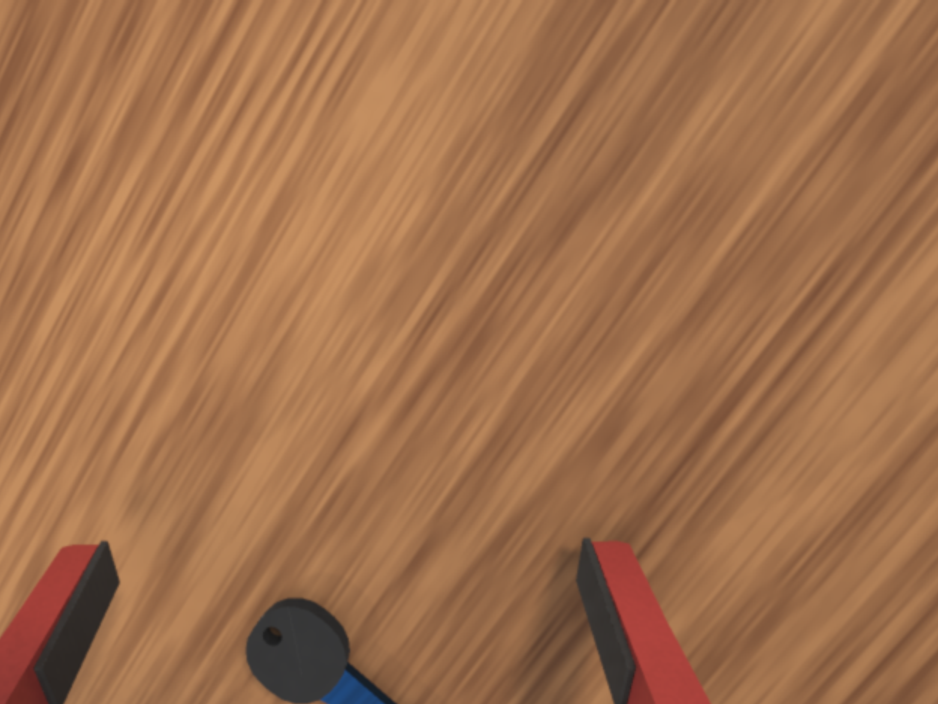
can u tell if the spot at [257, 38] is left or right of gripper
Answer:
Confirmed: left.
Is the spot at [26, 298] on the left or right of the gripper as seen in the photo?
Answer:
Going by the photo, left.
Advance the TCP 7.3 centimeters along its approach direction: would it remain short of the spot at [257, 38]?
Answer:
no
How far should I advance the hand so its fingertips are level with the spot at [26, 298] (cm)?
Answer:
4 centimeters from the fingertips.
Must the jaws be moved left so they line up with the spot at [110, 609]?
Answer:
yes
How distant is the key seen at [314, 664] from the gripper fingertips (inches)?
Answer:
I'd put it at 1 inch.
